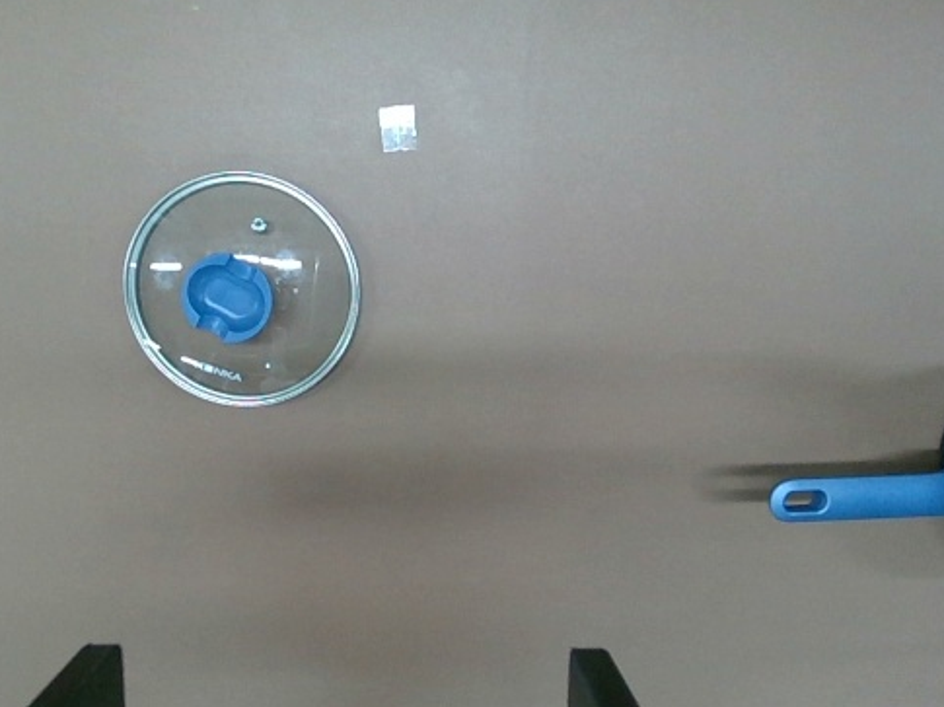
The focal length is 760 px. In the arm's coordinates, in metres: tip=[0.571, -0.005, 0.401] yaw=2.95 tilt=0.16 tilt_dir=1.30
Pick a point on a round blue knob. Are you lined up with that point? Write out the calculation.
Round blue knob: at (228, 298)
Going straight down, the gripper lands at: (390, 327)
Gap right in the image ≈ -0.105 m
Gap up in the image ≈ 0.032 m
Image right, in the arm's axes = (cos(yaw), sin(yaw)) = (cos(2.95), sin(2.95)) = (-0.982, 0.190)
Image up, in the arm's axes = (-sin(yaw), cos(yaw)) = (-0.190, -0.982)
Move = gap right × image right + gap up × image up = -0.105 × (-0.982, 0.190) + 0.032 × (-0.190, -0.982) = (0.097, -0.051) m
New position = tip + move = (0.571, -0.005) + (0.097, -0.051) = (0.668, -0.056) m
Length of the move = √(0.097² + (-0.051)²) = 0.110 m
Lined up (within 0.02 m)? 0.110 ≥ 0.02, so no
